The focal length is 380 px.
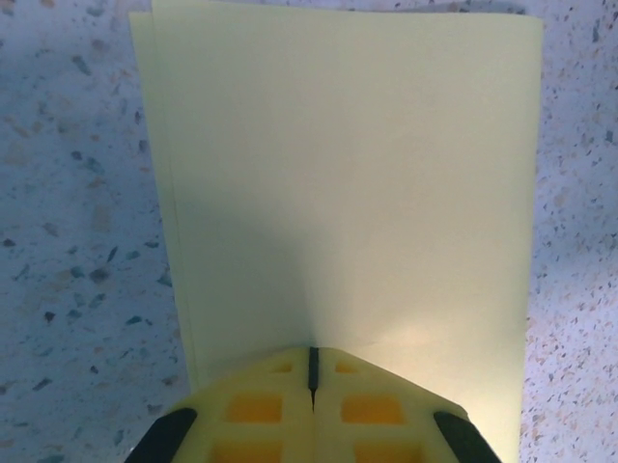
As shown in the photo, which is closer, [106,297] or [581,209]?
[106,297]

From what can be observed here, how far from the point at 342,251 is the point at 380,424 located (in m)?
0.042

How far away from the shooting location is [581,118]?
11.3cm

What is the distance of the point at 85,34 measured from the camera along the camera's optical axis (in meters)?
0.065

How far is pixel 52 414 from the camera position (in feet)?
0.248

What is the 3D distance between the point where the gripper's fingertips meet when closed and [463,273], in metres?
0.051

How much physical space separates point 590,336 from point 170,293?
146 mm

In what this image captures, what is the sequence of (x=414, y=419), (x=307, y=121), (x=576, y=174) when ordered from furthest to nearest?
1. (x=576, y=174)
2. (x=307, y=121)
3. (x=414, y=419)

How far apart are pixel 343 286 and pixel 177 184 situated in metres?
0.046

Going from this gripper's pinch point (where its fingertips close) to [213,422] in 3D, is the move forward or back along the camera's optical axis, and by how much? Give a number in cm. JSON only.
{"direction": "back", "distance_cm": 3.3}

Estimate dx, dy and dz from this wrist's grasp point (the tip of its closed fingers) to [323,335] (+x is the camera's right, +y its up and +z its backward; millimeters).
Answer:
(3, 8, -2)

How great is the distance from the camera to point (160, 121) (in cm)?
7.2

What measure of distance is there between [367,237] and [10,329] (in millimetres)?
77

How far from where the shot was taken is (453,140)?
97 millimetres

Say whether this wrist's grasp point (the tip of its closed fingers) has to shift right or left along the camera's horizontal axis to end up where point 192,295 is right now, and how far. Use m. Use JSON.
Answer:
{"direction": "left", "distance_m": 0.026}

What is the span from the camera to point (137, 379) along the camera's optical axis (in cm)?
8.0

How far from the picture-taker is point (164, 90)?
72 mm

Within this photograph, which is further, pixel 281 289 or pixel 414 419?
pixel 281 289

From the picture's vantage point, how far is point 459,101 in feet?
0.314

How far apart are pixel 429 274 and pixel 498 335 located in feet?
0.122

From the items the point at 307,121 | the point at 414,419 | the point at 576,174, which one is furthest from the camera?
the point at 576,174

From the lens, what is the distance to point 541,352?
0.127 meters

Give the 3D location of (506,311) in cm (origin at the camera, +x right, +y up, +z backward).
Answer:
(6.2, -2.5, -11.7)

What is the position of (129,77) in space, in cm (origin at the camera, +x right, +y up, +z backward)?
(-3.3, 2.8, -6.9)

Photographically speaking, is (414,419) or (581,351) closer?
(414,419)

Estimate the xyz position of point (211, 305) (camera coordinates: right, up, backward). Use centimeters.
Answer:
(-2.1, -1.6, -8.3)

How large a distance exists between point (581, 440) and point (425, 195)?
0.129 metres
